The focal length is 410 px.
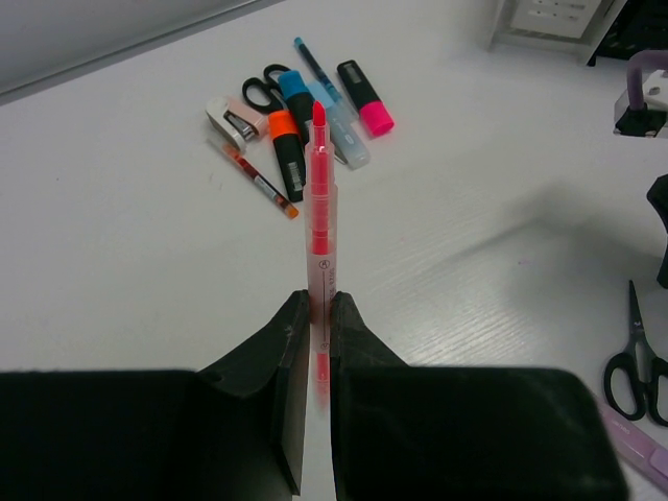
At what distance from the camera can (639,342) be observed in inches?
12.97

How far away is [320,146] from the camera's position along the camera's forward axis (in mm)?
108

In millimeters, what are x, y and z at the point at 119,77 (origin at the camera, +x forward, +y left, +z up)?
(486, 262, 214)

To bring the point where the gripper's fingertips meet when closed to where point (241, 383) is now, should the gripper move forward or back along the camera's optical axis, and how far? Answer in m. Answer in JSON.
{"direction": "back", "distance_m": 0.080}

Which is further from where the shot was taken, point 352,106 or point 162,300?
point 352,106

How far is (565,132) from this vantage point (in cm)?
41.5

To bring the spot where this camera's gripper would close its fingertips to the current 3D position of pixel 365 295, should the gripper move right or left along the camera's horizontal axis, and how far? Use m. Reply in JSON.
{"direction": "right", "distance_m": 0.032}

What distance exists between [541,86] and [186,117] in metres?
0.393

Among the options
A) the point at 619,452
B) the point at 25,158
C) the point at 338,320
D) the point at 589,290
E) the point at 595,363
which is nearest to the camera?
the point at 338,320

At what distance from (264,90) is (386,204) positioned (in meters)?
0.195

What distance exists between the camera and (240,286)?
374 mm

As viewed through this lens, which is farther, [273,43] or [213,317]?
[273,43]

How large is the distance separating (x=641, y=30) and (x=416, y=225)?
0.306 meters

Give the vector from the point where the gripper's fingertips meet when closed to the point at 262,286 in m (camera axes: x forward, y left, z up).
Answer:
(0.223, 0.062, -0.012)

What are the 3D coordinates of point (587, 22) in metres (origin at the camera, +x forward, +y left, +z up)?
(0.412, -0.256, 0.239)

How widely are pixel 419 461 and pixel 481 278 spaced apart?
0.353 m

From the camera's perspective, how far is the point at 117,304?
375mm

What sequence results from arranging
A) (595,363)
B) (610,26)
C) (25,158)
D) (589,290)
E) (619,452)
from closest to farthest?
1. (619,452)
2. (595,363)
3. (589,290)
4. (610,26)
5. (25,158)

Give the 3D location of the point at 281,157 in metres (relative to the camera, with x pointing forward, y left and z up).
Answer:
(0.411, 0.056, 0.099)

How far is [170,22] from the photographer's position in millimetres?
551

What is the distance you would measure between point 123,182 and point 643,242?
51.0 centimetres

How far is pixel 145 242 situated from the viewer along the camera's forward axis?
15.65 inches

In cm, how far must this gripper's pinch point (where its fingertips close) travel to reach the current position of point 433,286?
23.1

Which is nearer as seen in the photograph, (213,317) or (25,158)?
(213,317)

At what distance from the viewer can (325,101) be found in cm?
43.2

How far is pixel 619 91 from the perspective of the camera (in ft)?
1.407

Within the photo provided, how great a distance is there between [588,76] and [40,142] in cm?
61.4
